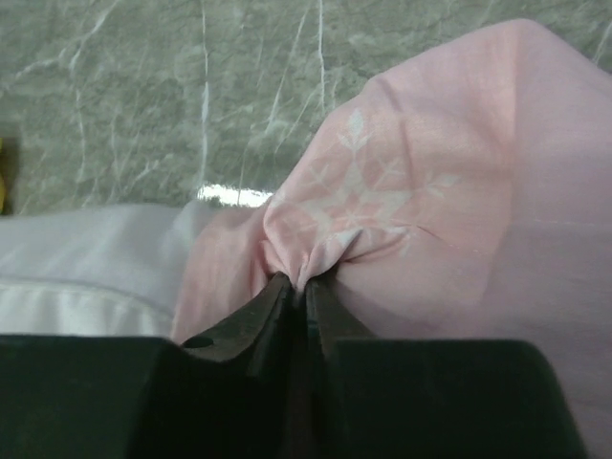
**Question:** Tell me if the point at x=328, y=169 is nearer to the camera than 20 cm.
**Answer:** Yes.

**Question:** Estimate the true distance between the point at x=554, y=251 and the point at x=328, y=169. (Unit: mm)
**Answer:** 100 mm.

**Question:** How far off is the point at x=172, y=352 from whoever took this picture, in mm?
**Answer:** 34 mm.

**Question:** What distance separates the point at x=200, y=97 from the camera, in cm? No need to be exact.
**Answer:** 31 cm.

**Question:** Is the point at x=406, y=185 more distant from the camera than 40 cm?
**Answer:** No.

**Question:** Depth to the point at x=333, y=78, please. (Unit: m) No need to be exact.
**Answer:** 0.28 m.

